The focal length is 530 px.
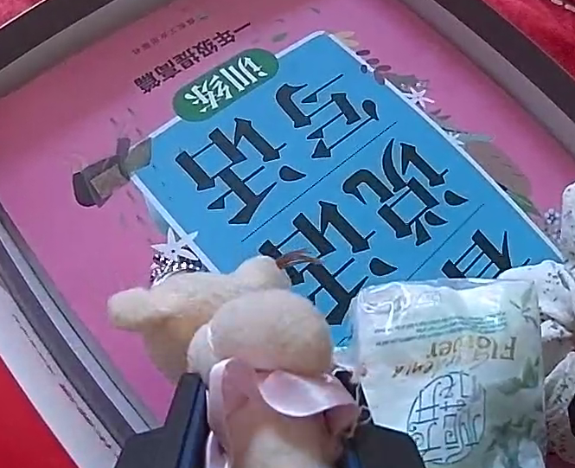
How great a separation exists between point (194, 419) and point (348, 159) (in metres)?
0.14

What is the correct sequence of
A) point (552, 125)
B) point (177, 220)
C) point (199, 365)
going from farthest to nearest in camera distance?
point (552, 125) > point (177, 220) > point (199, 365)

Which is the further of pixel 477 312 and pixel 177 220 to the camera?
pixel 177 220

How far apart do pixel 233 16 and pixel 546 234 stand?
0.17 metres

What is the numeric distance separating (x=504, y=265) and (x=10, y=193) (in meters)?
0.20

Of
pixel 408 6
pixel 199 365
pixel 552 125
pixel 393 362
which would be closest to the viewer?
pixel 199 365

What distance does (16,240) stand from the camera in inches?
7.11

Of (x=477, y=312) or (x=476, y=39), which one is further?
(x=476, y=39)

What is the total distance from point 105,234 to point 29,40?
9.5 cm

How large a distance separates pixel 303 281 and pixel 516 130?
0.415 ft

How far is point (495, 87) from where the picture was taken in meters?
0.24

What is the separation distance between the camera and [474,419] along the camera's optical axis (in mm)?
121

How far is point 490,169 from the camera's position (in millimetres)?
216

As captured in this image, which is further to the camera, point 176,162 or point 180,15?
point 180,15

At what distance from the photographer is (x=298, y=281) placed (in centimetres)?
18.7

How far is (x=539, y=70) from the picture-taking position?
21.6cm

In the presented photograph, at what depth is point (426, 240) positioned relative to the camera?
0.652 ft

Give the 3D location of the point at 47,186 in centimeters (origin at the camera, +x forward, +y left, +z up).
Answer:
(19.0, 9.3, 1.9)

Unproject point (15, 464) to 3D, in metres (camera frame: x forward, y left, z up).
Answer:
(0.086, 0.053, -0.044)

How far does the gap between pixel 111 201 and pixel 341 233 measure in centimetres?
8.7

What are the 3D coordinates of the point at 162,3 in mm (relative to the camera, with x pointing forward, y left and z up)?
(230, 58, 110)

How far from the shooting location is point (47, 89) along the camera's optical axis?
0.20m

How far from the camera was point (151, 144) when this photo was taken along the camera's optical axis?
0.20m
